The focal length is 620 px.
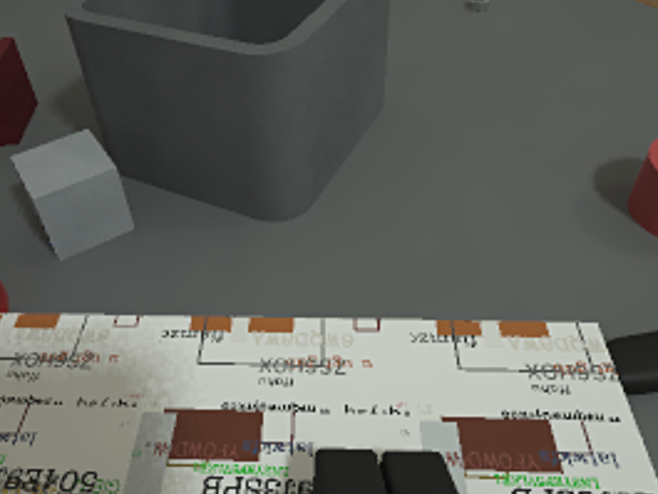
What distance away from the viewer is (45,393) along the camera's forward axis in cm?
12.5

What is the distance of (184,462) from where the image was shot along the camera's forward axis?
4.54 inches

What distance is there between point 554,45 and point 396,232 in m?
0.15

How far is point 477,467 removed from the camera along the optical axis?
0.12m

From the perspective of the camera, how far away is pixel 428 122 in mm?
259

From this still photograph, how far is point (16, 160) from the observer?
198 millimetres

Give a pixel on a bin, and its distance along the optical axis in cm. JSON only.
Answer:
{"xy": [232, 95], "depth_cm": 18.4}

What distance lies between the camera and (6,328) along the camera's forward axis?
5.38 inches

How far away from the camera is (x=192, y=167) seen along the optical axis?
214 mm

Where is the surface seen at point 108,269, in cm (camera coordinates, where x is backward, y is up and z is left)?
(-20.1, -0.7, 7.4)

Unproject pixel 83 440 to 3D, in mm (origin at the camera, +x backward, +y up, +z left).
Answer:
(-118, -38, 48)

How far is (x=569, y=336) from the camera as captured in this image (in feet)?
0.45

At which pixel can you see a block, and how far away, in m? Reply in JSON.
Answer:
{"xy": [75, 192], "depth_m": 0.191}
